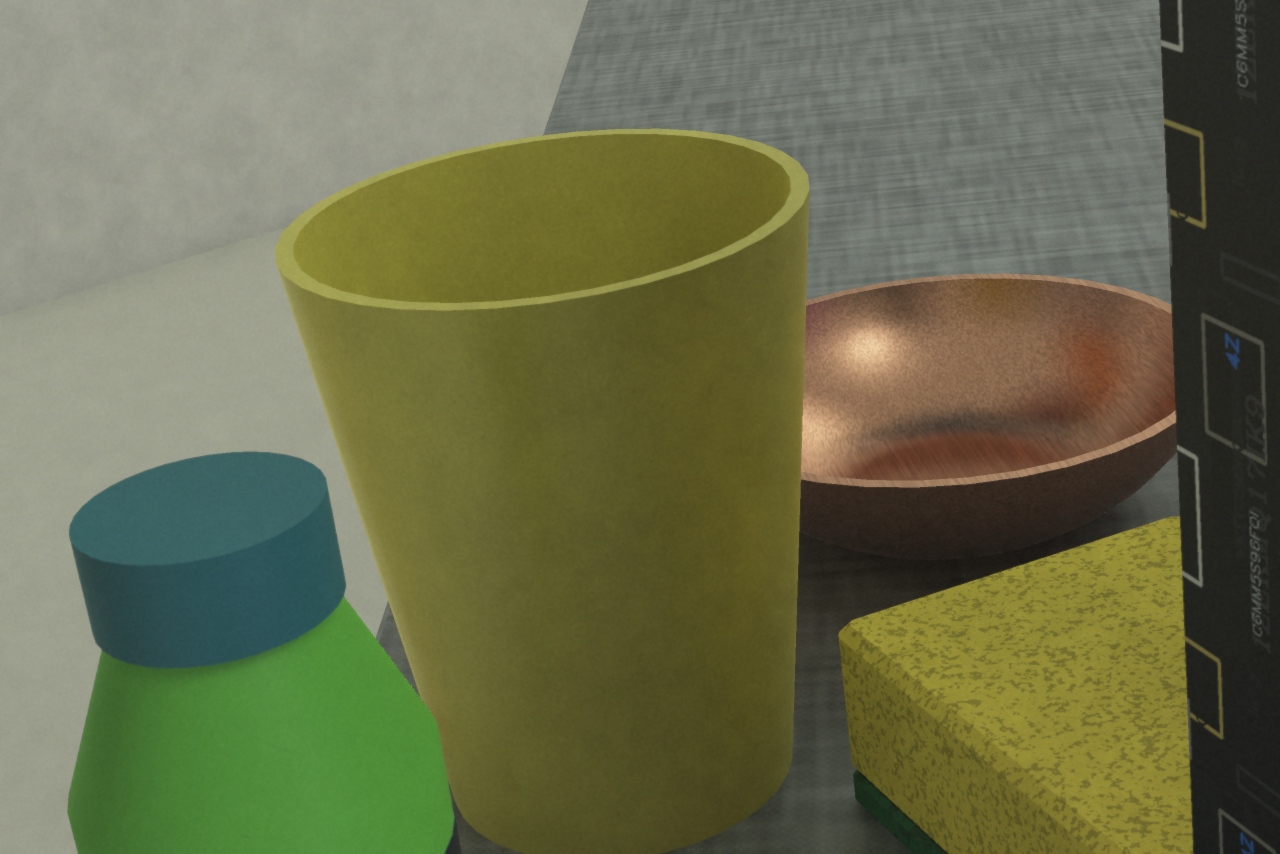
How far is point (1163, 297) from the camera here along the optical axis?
61.6 cm

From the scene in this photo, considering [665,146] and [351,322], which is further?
[665,146]

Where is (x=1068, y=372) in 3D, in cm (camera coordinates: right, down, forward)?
(9.5, -1.2, 54.3)

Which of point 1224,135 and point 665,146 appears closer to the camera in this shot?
point 1224,135

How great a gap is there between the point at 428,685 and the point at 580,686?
0.032 meters

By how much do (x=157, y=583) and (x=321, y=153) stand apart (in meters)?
3.392

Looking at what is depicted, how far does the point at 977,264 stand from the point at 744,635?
27.4 centimetres

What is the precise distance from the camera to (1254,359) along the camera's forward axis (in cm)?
26.2

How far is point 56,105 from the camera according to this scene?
3.360m

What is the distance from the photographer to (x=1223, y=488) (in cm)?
27.4

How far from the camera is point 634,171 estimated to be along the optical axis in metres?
0.435

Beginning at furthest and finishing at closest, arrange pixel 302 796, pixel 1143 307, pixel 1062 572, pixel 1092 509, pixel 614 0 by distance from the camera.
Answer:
pixel 614 0, pixel 1143 307, pixel 1092 509, pixel 1062 572, pixel 302 796

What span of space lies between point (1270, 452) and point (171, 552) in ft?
0.397

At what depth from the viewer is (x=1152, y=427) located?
471 millimetres

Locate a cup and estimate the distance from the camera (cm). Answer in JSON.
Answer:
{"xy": [578, 465], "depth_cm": 37.3}

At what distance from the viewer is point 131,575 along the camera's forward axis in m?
0.271

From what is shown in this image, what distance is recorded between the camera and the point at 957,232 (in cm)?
67.9

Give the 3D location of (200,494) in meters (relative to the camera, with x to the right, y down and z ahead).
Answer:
(-0.051, 0.008, 0.286)
